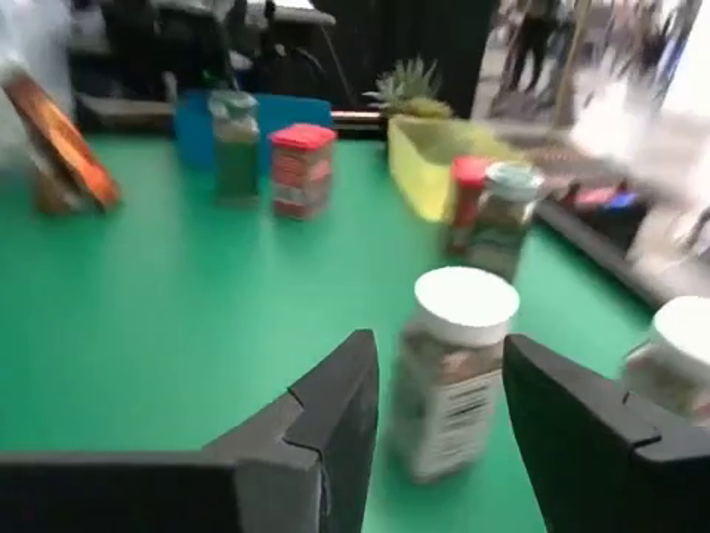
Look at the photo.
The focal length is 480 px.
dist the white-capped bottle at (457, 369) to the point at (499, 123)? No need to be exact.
around 4346 mm
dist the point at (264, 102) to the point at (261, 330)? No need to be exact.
around 424 mm
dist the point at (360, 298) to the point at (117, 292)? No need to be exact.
around 184 mm
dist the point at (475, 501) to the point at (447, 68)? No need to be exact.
around 2312 mm
